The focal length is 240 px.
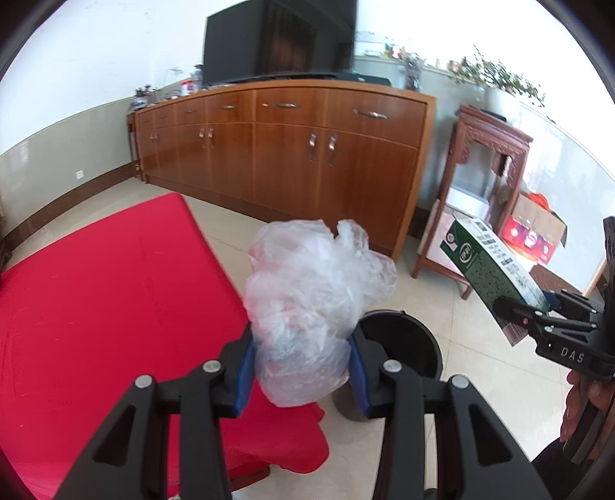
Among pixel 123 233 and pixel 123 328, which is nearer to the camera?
pixel 123 328

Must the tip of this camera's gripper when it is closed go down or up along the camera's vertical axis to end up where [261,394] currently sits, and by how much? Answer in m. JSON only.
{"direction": "down", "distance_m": 0.073}

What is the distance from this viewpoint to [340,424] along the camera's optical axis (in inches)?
20.11

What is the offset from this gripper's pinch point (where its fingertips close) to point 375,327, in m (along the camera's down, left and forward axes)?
(0.126, -0.186, 0.417)

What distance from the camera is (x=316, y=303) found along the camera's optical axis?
0.274 ft

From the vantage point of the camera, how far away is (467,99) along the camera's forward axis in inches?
28.26

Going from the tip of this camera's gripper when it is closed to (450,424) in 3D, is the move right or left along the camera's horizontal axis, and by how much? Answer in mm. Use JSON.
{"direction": "right", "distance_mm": 44}

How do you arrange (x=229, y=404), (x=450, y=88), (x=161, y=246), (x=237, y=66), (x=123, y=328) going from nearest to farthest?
(x=229, y=404), (x=123, y=328), (x=161, y=246), (x=450, y=88), (x=237, y=66)

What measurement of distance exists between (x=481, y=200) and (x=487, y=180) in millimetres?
229

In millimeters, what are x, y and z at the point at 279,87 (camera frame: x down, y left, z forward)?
(-765, 93, 818)

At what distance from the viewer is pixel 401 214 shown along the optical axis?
2.833 feet

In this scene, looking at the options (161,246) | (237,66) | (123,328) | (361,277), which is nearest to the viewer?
(361,277)

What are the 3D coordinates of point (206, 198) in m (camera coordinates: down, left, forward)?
(-0.441, 0.643, 1.471)

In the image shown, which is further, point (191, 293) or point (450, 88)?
point (450, 88)

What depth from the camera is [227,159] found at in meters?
1.190

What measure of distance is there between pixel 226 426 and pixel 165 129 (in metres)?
1.892

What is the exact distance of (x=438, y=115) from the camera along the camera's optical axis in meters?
0.858

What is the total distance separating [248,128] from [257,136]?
7.3cm

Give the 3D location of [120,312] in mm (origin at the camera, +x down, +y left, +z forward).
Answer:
(60, 216, 217)

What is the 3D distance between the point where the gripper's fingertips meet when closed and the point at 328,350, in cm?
4.9

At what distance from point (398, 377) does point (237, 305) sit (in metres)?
0.207

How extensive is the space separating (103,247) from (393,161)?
906 millimetres

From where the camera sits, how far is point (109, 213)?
139.2cm

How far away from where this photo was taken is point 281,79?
1055 mm

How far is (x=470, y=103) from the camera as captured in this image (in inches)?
28.27

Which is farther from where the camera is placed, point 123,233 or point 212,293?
point 123,233

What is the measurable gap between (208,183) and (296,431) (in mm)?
1480
